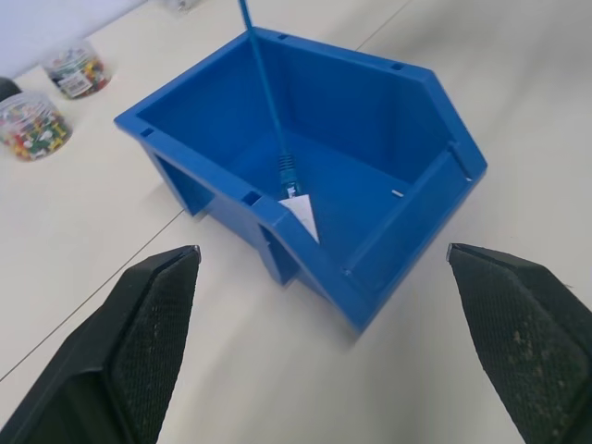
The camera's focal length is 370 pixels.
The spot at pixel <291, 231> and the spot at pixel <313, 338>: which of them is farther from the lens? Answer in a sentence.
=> It's the spot at pixel <313, 338>.
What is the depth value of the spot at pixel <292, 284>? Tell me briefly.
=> 219 mm, roughly.
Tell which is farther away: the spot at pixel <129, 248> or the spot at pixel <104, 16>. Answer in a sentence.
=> The farther one is the spot at pixel <104, 16>.
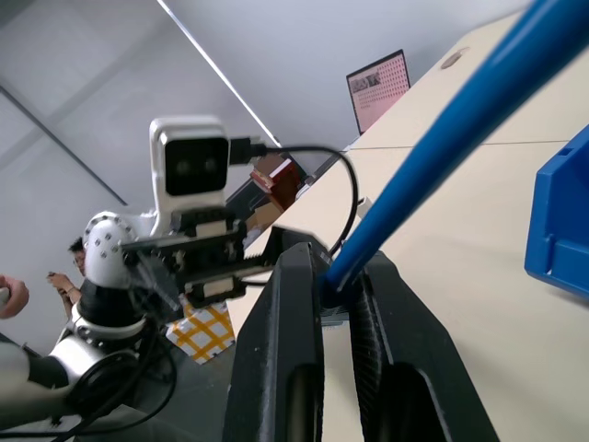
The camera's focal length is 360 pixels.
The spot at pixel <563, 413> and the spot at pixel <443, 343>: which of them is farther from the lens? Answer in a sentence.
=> It's the spot at pixel <563, 413>.
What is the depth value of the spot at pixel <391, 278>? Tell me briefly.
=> 75 mm, roughly.
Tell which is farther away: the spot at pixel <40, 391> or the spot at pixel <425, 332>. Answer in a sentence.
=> The farther one is the spot at pixel <40, 391>.
